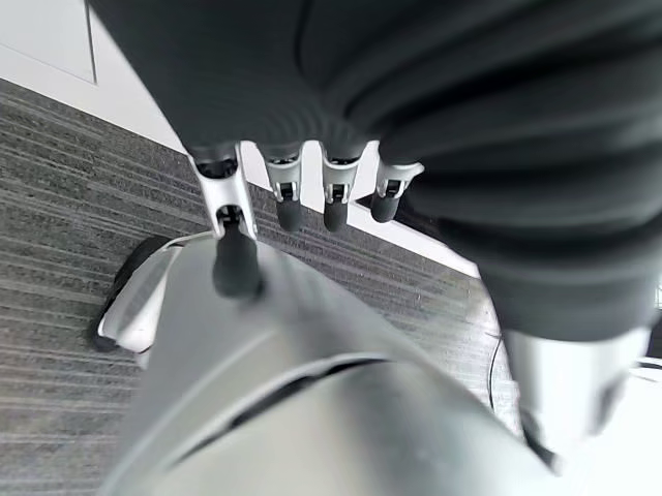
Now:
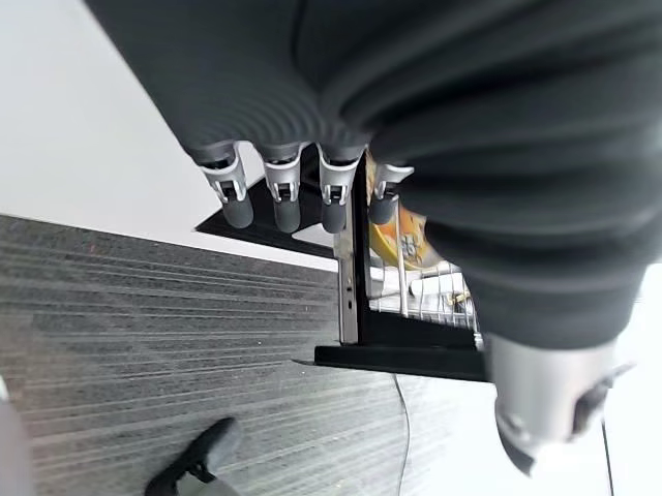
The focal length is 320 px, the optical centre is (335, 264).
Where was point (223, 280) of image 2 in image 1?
[355, 255]
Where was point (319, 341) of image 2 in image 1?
[426, 331]
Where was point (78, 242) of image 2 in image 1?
[255, 199]
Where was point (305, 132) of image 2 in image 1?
on the gripper
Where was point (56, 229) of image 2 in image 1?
hidden
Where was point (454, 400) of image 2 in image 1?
hidden
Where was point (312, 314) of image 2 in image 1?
[423, 304]
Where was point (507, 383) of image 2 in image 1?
on the gripper
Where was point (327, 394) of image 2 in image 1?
hidden
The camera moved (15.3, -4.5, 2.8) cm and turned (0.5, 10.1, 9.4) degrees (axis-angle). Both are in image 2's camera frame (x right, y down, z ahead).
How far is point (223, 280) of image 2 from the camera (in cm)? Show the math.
Same point in image 1: (355, 255)
Lens distortion: small
Corrected for the turn = (355, 255) rotated by (-0.5, -10.1, -9.4) degrees = (297, 259)
Disparity in x = 297 - 223 = 74 px
Pixels from centre = 297 - 335 = -38 px
Depth = (focal length × move right - pixels from centre × move ahead) / disparity = (320 × 15.3 - (-38) × 2.8) / 74 = (4896 - (-106.4)) / 74 = 5002.4 / 74 = 67.6 cm
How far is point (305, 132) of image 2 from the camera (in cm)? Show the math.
Same point in image 1: it moves with the camera, so can't triangulate
Depth by eye ≈ 8.2 cm
